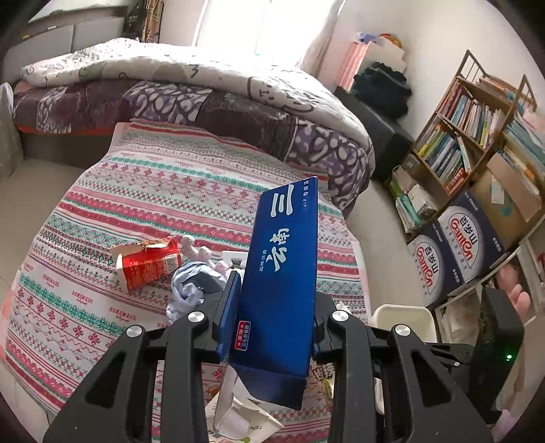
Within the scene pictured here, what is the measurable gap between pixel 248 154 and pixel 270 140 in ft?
0.266

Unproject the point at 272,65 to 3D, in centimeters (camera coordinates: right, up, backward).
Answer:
(2.9, 105.3, -109.2)

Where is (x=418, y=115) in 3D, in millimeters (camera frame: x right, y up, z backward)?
(1251, 923, -1233)

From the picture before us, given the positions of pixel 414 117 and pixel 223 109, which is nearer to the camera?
pixel 223 109

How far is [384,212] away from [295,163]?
798 mm

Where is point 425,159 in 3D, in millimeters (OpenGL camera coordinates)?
(942, 393, -949)

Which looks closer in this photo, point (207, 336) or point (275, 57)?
point (207, 336)

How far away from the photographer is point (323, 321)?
0.077m

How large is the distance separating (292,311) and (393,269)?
94.1 cm

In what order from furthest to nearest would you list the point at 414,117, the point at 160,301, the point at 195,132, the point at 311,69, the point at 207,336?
1. the point at 311,69
2. the point at 414,117
3. the point at 195,132
4. the point at 160,301
5. the point at 207,336

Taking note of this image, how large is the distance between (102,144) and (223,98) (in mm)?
443

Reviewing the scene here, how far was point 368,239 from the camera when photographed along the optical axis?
890 mm

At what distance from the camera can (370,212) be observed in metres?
1.039

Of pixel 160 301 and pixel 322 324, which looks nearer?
pixel 322 324

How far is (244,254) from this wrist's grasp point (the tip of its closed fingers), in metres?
0.185

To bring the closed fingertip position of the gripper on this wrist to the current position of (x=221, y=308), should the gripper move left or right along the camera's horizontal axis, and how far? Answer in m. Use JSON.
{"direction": "left", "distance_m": 0.019}

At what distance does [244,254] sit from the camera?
311mm

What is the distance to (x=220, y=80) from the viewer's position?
509 mm

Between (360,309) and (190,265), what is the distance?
0.970 feet

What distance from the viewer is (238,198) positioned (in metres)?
0.392

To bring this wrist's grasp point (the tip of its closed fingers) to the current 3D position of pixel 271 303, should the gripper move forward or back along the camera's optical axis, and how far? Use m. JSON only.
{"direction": "back", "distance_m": 0.045}

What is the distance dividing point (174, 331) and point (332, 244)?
1.238 feet

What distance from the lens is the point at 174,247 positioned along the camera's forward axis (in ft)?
0.847

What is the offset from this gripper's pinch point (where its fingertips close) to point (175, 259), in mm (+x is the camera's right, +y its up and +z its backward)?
(-119, -8, -119)

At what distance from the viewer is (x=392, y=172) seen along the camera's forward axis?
119.4 centimetres

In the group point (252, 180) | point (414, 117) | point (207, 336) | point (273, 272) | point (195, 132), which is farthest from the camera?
point (414, 117)

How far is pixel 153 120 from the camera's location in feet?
1.545
